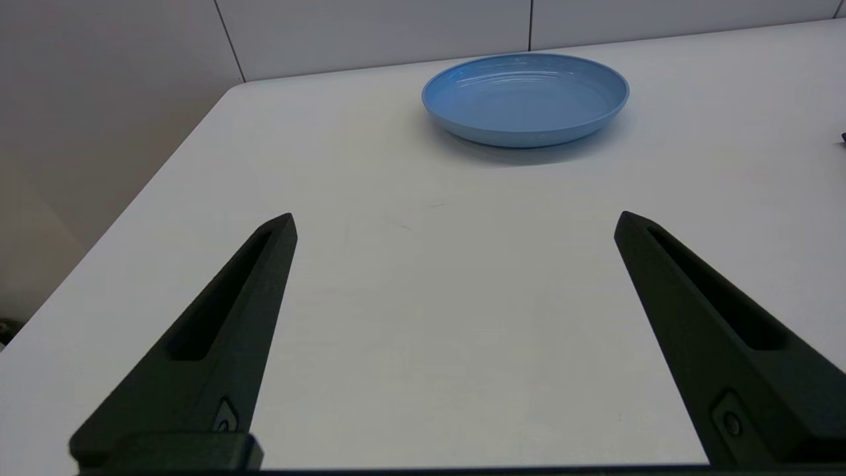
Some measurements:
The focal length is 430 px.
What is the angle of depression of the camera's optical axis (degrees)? Approx. 40 deg
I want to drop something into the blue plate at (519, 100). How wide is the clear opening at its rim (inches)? Approx. 7.4 inches
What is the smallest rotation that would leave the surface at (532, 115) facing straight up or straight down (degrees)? Approx. 1 deg
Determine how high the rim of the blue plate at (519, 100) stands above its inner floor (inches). Approx. 0.8 inches
